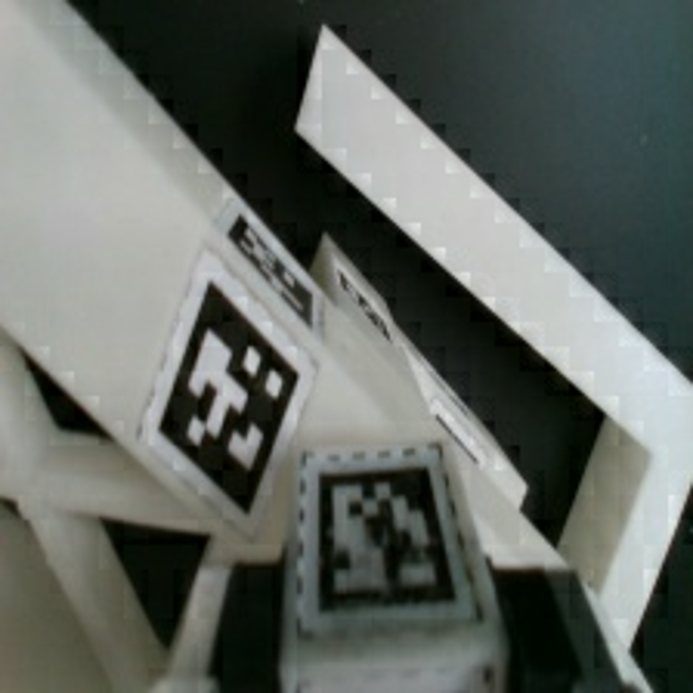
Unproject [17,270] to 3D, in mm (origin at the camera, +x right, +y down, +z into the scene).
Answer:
(-61, -7, 90)

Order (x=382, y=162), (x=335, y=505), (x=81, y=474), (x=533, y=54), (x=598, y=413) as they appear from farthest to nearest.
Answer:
(x=598, y=413) → (x=533, y=54) → (x=382, y=162) → (x=81, y=474) → (x=335, y=505)

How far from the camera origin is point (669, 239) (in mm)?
209

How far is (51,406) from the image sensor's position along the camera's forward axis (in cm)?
19.1

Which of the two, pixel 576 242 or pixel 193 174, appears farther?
pixel 576 242

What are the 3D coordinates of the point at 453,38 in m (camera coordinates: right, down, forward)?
(0.039, -0.065, 0.187)

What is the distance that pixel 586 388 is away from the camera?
0.597 ft

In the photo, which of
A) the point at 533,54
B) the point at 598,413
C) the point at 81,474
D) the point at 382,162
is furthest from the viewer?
the point at 598,413

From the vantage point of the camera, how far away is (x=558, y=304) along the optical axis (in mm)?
176

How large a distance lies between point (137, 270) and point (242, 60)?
0.101m

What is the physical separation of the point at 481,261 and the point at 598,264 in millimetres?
70

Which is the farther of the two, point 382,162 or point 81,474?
point 382,162

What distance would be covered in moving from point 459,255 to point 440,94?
0.042 m

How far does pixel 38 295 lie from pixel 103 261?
0.49 inches

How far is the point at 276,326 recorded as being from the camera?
9.8 cm

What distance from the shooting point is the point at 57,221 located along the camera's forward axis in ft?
0.293

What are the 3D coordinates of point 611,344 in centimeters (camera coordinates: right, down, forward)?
(9.5, 0.1, 18.0)

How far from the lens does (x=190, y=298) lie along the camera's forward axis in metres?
0.095

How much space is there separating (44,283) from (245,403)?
39 mm

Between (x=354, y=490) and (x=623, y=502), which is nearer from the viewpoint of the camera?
(x=354, y=490)

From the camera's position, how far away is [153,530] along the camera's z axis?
20.4cm

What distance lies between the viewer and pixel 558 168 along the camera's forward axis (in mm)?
200

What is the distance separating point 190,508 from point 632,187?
0.624 ft
